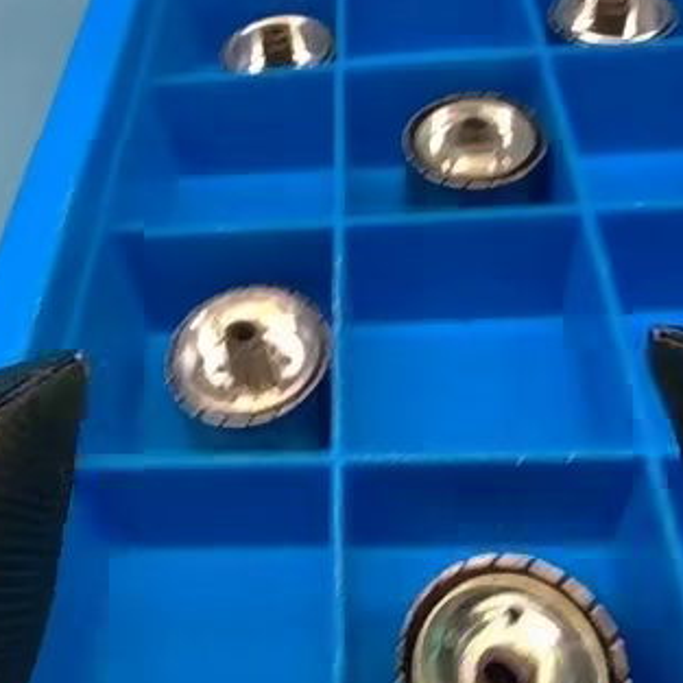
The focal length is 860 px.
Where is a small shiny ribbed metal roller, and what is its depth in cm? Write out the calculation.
Pixel: (509, 660)
Endpoints: (398, 661), (627, 661)
Size in pixels = 627 - 398 = 229 px
Actual size ≈ 3.5 cm
Depth = focal length × actual size / size in pixels = 860 × 3.5 / 229 = 13.1 cm
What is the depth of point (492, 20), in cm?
26.2
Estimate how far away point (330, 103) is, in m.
0.226
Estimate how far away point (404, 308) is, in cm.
19.7
